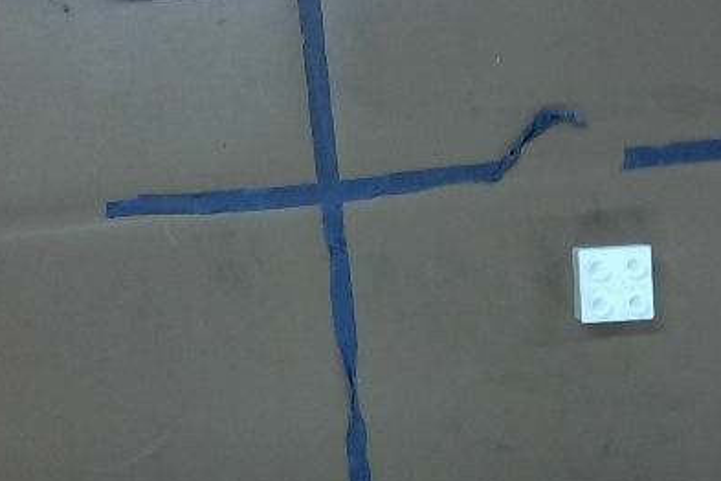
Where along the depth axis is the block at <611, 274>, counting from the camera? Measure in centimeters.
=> Looks like 36.8 cm.
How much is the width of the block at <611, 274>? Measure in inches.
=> About 1.3 in, judging by the image.
